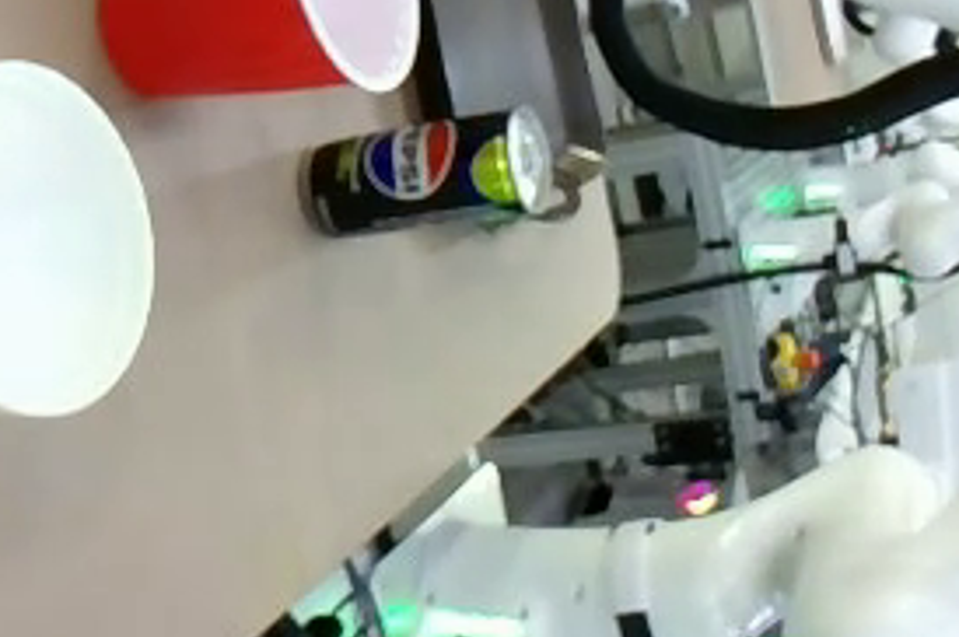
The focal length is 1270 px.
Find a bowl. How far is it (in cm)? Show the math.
Pixel: (1, 225)
Endpoints: (7, 61), (7, 411)
Apparent size = 411 − 61 = 350 px
Physical size ≈ 10.9 cm
Distance from the camera = focal length × physical size / apparent size = 1270 × 10.9 / 350 = 39.6 cm
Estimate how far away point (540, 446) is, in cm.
304.2
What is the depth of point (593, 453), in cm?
303.8
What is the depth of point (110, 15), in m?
0.506
